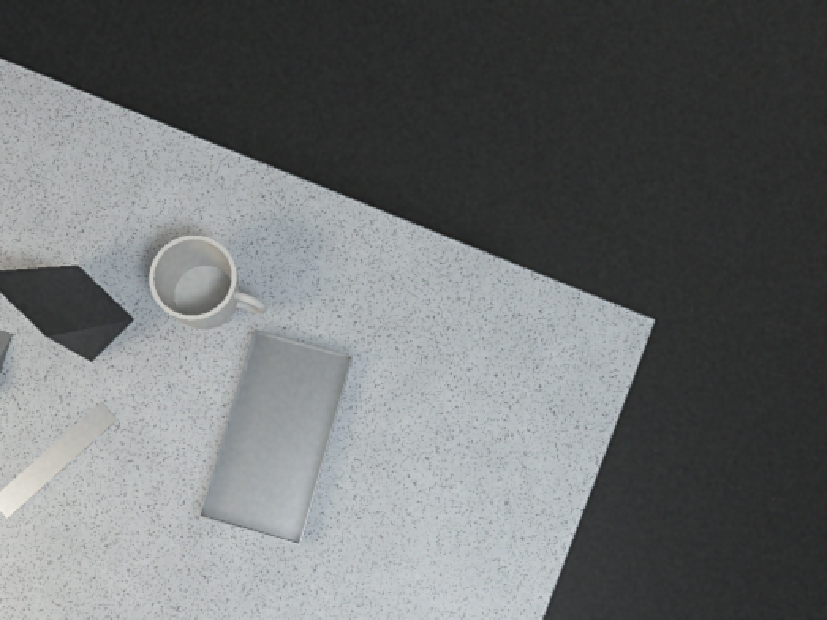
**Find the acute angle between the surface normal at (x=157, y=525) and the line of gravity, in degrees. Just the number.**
0

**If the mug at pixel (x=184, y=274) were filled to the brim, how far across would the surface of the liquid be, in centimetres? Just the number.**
8.6

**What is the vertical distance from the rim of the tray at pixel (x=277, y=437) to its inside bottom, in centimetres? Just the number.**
1.9

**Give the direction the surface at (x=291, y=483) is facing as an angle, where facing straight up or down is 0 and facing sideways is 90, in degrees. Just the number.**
0

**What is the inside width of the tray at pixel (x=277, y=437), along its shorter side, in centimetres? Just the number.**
11.6

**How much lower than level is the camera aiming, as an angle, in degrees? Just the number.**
76

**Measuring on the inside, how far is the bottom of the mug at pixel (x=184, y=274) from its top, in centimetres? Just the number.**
8.1

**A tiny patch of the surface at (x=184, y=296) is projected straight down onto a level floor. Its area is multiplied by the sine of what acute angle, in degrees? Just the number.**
88

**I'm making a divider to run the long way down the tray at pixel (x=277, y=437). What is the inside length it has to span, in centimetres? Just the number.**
22.1

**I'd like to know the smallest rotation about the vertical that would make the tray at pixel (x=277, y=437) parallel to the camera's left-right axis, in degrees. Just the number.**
75

